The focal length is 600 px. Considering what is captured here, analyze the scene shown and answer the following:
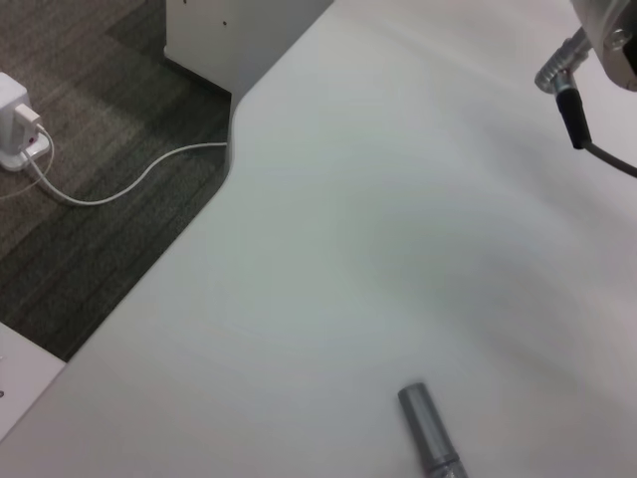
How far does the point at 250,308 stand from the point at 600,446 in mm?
164

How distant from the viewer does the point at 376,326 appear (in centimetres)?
27.5

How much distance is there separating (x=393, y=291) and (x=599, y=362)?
0.339ft

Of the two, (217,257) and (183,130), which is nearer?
(217,257)

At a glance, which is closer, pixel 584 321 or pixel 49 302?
pixel 584 321

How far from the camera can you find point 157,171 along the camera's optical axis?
122.4 cm

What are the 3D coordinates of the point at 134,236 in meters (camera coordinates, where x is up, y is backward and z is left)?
(0.007, -1.133, 0.356)

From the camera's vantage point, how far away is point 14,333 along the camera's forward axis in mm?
966

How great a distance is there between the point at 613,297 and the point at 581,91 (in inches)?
6.28

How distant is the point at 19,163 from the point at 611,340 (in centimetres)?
113.4

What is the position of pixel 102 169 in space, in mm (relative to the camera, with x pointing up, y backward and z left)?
(139, -1199, 441)

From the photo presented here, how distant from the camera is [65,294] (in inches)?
41.15

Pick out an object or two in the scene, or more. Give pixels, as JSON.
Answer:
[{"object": "white cable", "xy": [134, 184]}]

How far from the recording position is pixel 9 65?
4.252 ft

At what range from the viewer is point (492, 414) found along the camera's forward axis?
26.3 cm

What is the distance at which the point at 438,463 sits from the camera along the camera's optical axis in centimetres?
23.6

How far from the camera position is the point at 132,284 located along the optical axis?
1.081 meters

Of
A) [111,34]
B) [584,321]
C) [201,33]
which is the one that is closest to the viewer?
[584,321]
